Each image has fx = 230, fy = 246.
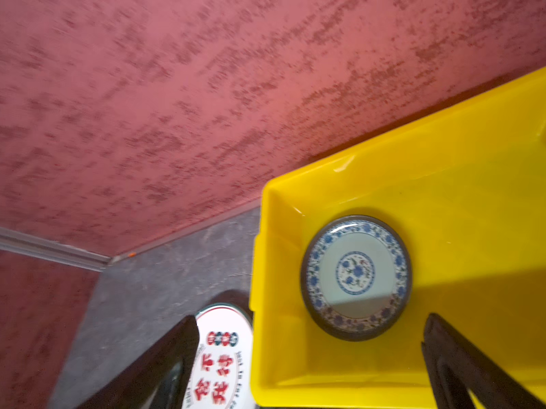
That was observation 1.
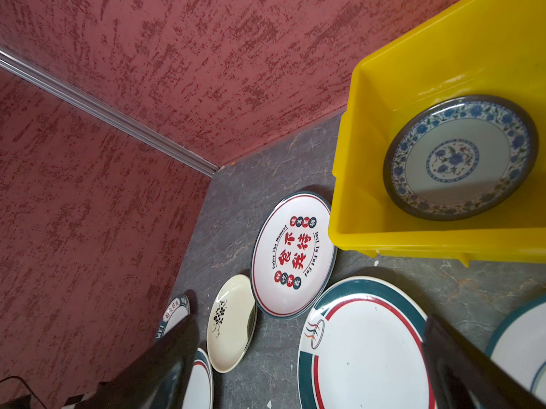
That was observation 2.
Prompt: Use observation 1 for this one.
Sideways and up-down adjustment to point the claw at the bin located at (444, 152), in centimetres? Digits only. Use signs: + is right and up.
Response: [17.7, 0.7]

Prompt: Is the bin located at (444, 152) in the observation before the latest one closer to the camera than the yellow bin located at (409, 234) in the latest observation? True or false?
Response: false

